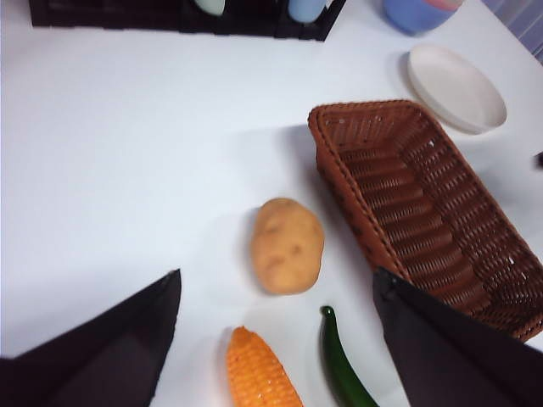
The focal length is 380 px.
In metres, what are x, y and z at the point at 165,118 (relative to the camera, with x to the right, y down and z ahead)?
(-0.125, -0.095, 0.427)

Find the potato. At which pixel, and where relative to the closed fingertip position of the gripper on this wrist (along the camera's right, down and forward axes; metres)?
[288,247], offset (0.008, 0.009, 0.183)

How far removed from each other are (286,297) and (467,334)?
286mm

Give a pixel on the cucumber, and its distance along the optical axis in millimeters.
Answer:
(343, 370), 316 millimeters

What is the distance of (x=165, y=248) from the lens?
348mm

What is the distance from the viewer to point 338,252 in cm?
41.2

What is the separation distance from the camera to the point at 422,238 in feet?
1.45

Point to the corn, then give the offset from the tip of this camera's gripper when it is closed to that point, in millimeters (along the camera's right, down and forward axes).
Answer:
(258, 378), offset (-14, 95, 137)

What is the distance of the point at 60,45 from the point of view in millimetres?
428

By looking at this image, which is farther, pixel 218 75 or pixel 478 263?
pixel 218 75

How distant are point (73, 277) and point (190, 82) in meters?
0.27

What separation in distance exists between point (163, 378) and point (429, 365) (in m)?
0.25

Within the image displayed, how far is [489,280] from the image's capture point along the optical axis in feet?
1.41

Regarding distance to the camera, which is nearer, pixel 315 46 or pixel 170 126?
pixel 170 126

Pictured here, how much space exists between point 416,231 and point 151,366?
1.282ft

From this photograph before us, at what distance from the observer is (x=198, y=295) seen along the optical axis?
13.27 inches

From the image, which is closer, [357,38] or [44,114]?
[44,114]

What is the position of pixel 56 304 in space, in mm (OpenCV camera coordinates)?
(-168, 77, 294)

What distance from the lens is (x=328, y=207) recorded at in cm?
44.1

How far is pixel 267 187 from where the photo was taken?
1.401 ft

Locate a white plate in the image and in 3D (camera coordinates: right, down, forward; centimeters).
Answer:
[456, 87], at (31.8, -20.8, 69.2)
